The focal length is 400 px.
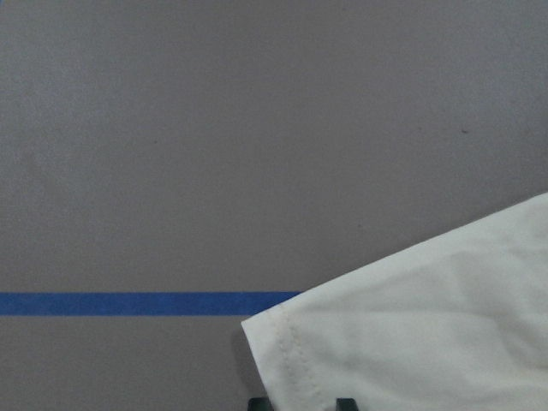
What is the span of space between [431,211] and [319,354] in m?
0.08

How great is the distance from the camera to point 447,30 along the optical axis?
0.21 metres

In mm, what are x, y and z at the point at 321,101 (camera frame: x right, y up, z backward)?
(24, 54, -201)

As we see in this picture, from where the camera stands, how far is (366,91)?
0.20 m

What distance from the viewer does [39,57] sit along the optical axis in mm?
219

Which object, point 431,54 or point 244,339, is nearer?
point 244,339

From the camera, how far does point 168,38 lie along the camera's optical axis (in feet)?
0.72

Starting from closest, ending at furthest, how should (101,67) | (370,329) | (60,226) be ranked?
(370,329), (60,226), (101,67)

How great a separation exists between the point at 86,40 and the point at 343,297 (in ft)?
0.64

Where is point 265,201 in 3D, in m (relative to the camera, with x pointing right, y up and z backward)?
(-0.004, 0.003, -0.186)

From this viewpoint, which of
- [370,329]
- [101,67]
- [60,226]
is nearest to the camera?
[370,329]

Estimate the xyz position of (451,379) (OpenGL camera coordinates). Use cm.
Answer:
(6.9, -6.7, -15.5)

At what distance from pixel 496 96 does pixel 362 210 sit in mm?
90

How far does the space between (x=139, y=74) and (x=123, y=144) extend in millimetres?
41

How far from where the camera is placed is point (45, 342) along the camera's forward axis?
0.563 ft

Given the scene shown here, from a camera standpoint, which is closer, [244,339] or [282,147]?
[244,339]

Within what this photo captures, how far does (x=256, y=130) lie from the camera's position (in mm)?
198

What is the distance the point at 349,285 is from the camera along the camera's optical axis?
0.546ft

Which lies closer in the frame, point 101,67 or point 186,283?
point 186,283

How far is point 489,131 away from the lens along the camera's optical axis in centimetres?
19.0

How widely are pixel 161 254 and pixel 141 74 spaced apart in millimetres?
100

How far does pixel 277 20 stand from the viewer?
8.58 inches

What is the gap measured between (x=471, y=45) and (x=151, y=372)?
0.22 metres
